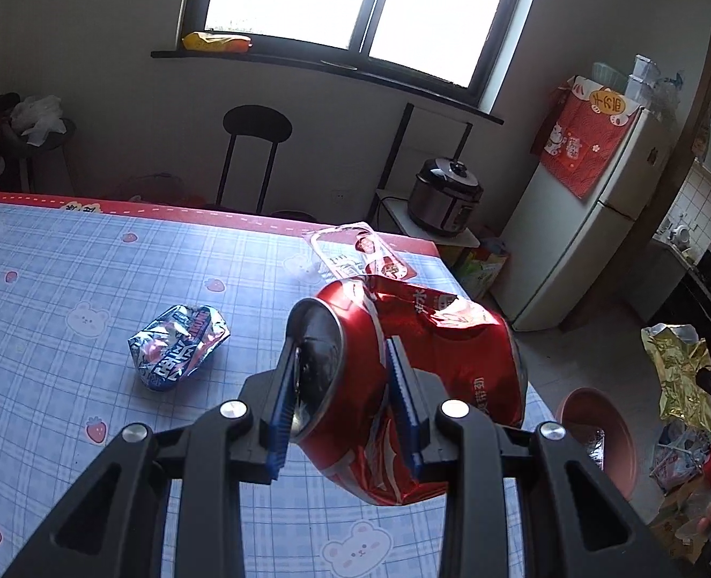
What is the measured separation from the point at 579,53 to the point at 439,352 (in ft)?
6.601

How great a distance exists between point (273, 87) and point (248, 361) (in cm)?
109.2

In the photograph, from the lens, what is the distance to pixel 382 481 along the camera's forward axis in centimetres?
9.5

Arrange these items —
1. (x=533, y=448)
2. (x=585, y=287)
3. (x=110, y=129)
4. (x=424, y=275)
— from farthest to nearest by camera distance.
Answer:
(x=585, y=287)
(x=110, y=129)
(x=424, y=275)
(x=533, y=448)

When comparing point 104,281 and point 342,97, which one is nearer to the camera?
point 104,281

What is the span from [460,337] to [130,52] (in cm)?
134.7

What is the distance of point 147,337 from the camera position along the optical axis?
311mm

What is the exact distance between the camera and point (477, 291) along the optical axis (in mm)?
1722

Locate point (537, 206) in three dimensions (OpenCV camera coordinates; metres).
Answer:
(0.971, -0.422, 1.530)

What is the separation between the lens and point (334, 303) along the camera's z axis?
109 millimetres

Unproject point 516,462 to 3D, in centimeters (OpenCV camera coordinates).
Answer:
(4.0, 4.3, 6.6)

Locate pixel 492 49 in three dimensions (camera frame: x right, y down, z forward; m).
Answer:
(0.717, -1.198, 1.243)

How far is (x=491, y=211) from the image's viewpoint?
182.3 cm

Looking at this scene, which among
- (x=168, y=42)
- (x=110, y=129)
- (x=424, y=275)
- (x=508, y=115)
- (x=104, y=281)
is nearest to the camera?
(x=104, y=281)

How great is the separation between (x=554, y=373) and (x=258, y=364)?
5.796 feet

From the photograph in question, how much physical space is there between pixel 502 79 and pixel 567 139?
440 millimetres

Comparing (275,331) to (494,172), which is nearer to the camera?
(275,331)

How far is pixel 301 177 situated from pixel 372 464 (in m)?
1.412

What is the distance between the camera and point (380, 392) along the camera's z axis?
0.100 m

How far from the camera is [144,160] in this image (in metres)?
1.061

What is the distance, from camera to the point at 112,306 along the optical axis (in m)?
0.345

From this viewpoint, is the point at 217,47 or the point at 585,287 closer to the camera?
the point at 217,47

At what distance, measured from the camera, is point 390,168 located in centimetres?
146.3
